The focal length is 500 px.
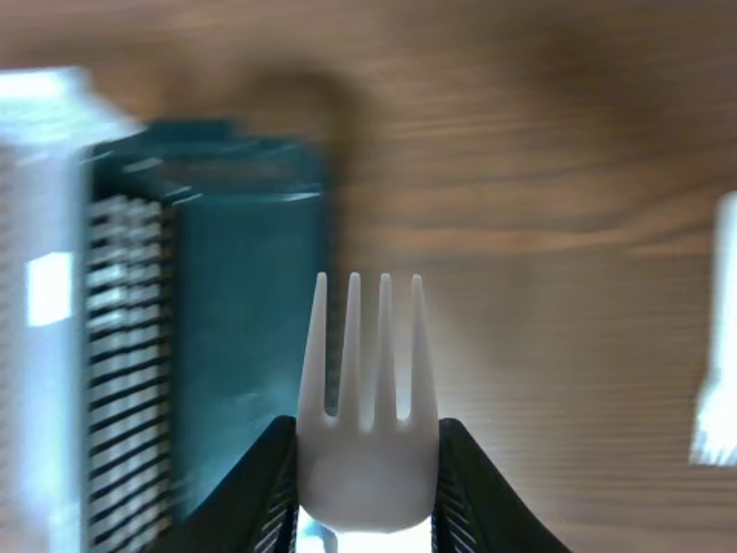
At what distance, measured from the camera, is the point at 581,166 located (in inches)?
11.76

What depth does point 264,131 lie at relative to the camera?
1.062ft

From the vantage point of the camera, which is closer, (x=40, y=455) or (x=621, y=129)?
(x=621, y=129)

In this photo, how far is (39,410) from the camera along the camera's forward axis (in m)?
0.346

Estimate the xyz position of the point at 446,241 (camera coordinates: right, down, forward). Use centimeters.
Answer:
(4.8, -2.1, 31.0)

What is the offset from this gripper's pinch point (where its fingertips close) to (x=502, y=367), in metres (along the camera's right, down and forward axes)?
(0.083, 0.022, 0.212)

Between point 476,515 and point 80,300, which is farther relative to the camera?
point 80,300

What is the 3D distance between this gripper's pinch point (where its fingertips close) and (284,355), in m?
0.233

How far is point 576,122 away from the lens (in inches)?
11.76

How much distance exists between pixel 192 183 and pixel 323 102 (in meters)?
0.097

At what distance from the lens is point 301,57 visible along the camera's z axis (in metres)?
0.320

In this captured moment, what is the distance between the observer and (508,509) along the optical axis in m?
0.064

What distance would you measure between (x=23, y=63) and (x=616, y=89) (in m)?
0.396

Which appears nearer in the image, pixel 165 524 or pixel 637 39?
pixel 637 39

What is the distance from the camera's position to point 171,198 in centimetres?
31.5

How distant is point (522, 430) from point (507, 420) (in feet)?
0.037

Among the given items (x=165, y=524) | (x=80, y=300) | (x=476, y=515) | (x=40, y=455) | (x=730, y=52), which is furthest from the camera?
(x=40, y=455)

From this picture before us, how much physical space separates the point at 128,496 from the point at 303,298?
0.152m

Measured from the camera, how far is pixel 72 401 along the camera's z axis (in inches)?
9.56

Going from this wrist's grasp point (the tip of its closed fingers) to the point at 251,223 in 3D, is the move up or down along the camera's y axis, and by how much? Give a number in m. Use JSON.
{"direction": "up", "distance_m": 0.069}

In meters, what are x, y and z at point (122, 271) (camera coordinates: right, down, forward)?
(-0.136, -0.003, 0.273)

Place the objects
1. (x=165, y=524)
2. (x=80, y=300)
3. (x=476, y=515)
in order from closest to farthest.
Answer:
(x=476, y=515) → (x=80, y=300) → (x=165, y=524)

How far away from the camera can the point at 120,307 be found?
10.73 inches

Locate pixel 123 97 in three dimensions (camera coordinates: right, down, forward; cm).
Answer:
(-16.7, -12.2, 33.6)

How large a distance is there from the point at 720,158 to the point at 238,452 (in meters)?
0.345

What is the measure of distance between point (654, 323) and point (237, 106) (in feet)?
0.961

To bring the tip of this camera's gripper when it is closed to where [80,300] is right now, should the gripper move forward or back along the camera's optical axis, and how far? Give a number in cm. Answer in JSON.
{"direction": "forward", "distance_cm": 15.1}
